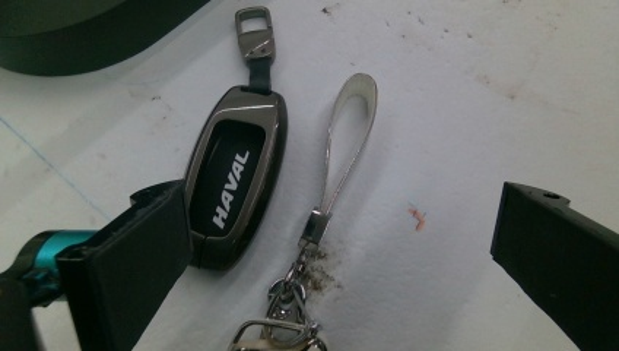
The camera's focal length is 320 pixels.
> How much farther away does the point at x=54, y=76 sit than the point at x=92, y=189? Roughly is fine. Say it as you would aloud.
twenty-five millimetres
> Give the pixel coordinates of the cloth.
cloth not visible
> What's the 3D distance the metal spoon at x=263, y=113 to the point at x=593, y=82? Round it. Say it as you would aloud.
no metal spoon in view
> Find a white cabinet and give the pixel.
can't see any white cabinet
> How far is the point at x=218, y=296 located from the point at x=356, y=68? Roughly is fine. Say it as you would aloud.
one hundred thirty-nine millimetres
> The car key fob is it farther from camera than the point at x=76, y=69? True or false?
false
